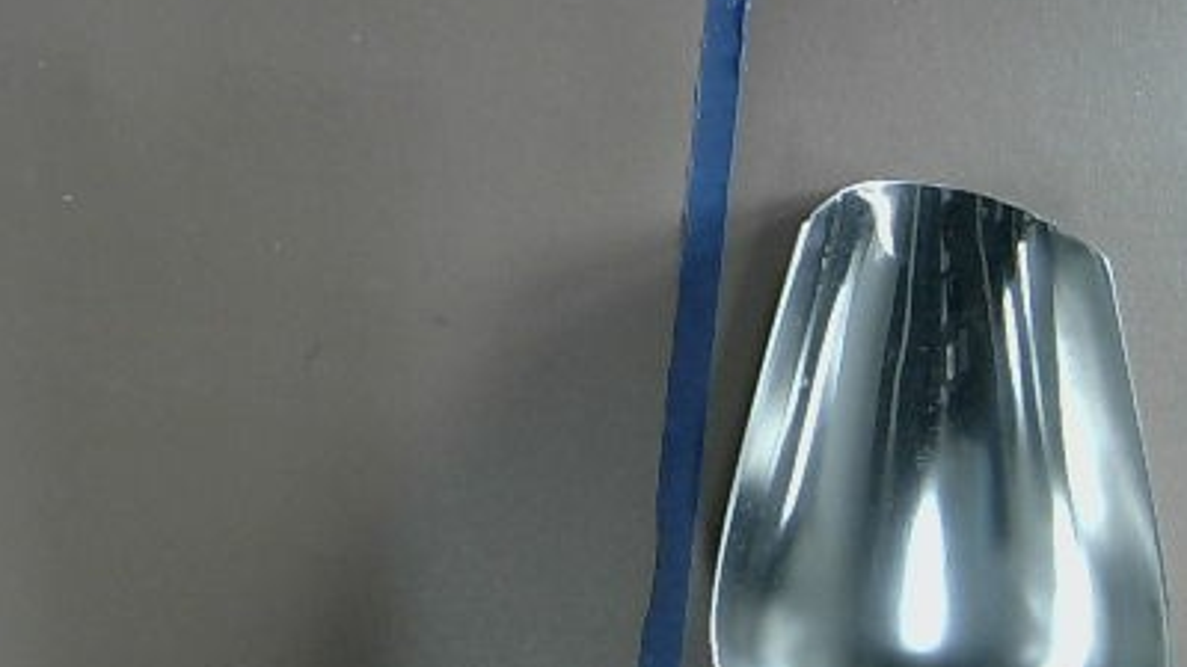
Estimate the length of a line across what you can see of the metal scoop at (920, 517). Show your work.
Actual size ≈ 9.6 cm
Edges: (725, 517), (1152, 517)
Size in the image = 1152 - 725 = 427 px
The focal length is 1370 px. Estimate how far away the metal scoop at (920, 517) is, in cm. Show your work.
Depth = focal length × actual size / size in the image = 1370 × 9.6 / 427 = 30.8 cm
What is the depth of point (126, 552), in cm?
34.3
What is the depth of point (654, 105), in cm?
33.6
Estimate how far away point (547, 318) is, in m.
0.34
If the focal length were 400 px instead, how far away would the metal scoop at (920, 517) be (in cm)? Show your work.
Depth = focal length × actual size / size in the image = 400 × 9.6 / 427 = 9.0 cm
